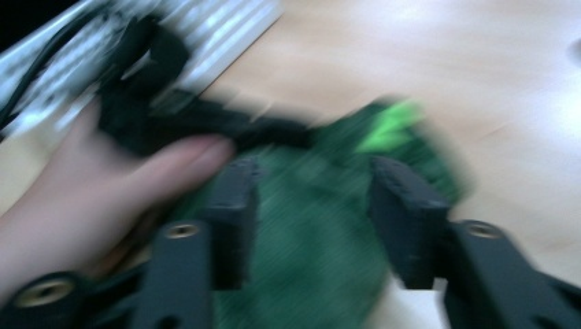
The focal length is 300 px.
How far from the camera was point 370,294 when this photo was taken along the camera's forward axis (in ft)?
0.508

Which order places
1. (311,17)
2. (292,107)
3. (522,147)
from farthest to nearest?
(311,17) > (292,107) > (522,147)

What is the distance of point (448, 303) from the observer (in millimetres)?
69

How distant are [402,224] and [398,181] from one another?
0.013 meters

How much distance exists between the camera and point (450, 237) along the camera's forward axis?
0.070 meters

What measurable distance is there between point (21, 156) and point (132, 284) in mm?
397

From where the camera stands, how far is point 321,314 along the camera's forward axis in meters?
0.153

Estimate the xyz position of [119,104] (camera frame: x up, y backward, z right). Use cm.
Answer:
(3.7, -18.1, -10.4)

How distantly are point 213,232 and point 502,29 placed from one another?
0.280m

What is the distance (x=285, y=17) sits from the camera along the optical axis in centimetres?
35.1

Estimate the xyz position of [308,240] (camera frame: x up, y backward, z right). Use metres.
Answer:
(-0.044, -0.175, 0.012)

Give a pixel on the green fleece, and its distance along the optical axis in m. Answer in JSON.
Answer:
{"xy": [308, 247], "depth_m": 0.173}

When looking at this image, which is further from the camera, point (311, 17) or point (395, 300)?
point (311, 17)

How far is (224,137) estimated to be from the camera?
0.182 m

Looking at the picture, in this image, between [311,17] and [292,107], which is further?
[311,17]

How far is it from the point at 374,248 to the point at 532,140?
0.117m

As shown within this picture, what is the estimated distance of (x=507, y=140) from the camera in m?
0.183

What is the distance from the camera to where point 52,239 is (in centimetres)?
14.6
